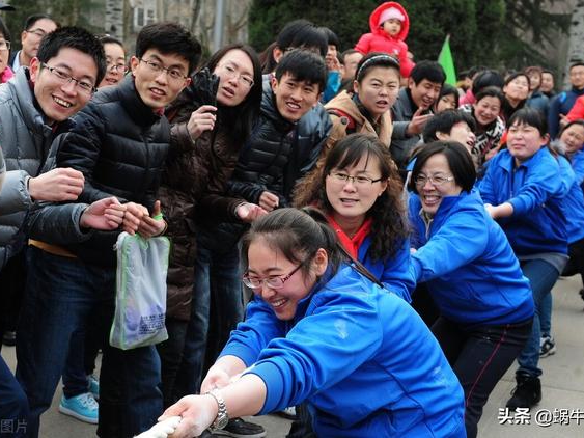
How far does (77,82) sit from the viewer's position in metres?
3.11

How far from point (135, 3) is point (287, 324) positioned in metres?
27.9

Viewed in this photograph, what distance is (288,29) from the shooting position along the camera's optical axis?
208 inches

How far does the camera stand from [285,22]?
44.7ft

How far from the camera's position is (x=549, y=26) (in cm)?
2300

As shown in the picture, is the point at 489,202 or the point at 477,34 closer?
the point at 489,202

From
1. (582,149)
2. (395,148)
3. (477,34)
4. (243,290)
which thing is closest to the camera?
(243,290)

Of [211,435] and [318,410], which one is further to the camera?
[211,435]

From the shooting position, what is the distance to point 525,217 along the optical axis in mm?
5262

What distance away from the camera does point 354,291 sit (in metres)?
2.36

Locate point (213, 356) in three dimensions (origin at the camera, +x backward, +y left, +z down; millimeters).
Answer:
(-4579, 439, 765)

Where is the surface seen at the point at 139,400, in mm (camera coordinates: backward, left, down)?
(-3519, 651, 773)

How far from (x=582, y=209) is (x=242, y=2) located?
74.6 ft

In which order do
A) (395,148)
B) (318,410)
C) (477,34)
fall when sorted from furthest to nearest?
(477,34) > (395,148) > (318,410)

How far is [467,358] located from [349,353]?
172cm

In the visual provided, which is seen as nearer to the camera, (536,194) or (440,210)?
(440,210)

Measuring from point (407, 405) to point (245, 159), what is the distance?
200 cm

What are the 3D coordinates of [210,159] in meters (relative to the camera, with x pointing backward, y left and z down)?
(-3.98, 0.40, -0.29)

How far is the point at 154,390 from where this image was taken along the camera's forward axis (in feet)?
11.6

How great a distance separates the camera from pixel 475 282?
3848mm

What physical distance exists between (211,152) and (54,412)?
5.46 ft

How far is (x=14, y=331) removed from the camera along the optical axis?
534cm

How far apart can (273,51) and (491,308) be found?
2.34m
